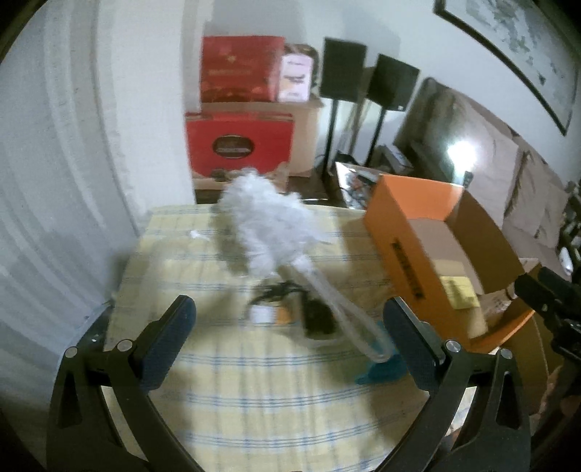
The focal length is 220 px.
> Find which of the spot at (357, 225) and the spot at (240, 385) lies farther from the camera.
The spot at (357, 225)
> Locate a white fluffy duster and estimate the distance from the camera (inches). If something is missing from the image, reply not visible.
(265, 225), 9 inches
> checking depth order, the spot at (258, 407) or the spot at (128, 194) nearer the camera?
The spot at (258, 407)
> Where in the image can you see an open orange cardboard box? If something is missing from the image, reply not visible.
(407, 203)
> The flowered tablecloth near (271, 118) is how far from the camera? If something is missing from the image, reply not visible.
not visible
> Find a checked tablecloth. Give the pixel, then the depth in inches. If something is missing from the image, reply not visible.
(254, 381), 8 inches
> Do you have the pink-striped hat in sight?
Nope
